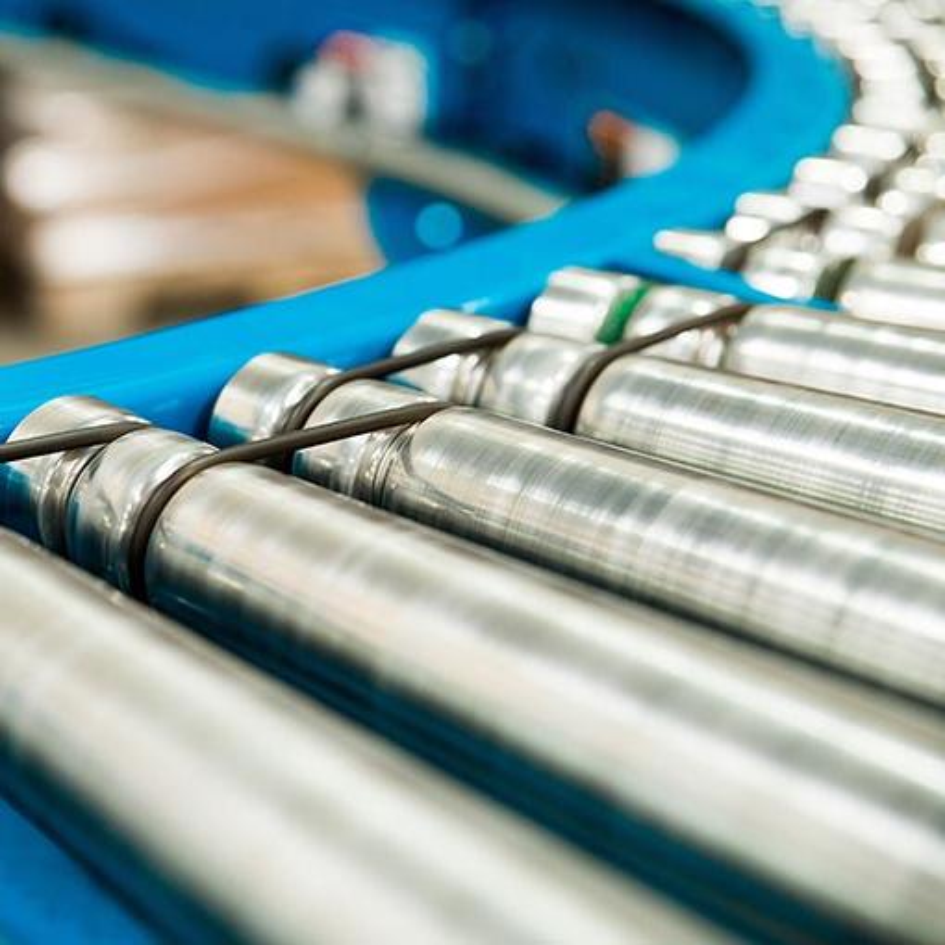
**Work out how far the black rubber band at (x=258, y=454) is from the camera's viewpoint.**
about 24.2 in

